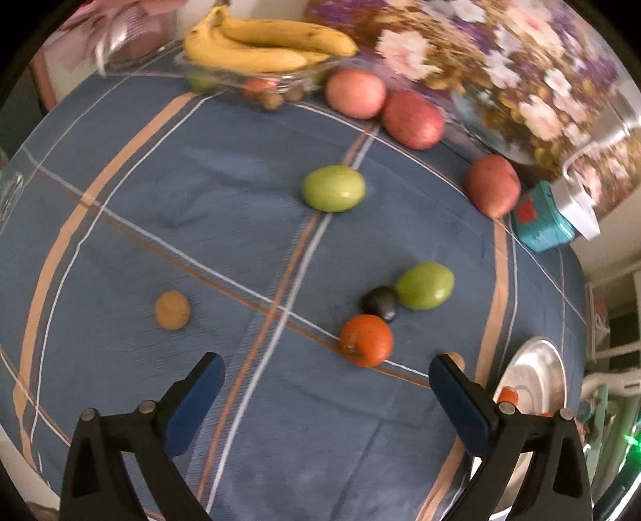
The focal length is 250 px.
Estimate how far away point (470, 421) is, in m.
0.065
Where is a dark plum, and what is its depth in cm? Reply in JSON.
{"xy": [381, 303], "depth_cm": 17.6}
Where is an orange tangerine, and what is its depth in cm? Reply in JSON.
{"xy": [365, 340], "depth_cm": 15.5}
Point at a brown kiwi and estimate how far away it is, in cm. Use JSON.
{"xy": [172, 309], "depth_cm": 13.9}
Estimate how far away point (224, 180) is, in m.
0.190
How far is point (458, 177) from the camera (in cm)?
27.3
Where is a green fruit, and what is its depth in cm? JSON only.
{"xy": [425, 285], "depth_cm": 17.7}
